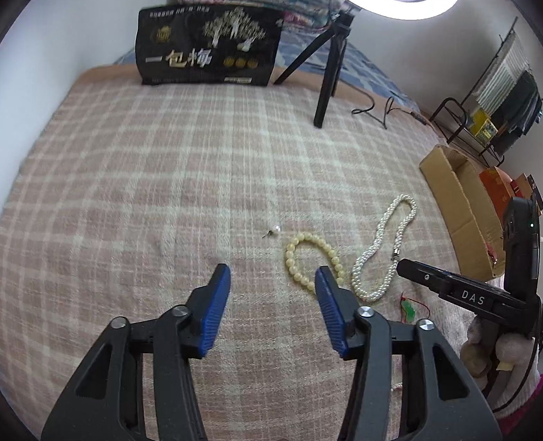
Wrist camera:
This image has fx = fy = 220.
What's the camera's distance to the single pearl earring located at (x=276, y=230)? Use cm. 20.3 cm
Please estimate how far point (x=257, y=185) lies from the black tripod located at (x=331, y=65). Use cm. 22.5 cm
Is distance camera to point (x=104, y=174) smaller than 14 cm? no
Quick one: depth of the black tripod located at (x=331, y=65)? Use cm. 25.5 cm
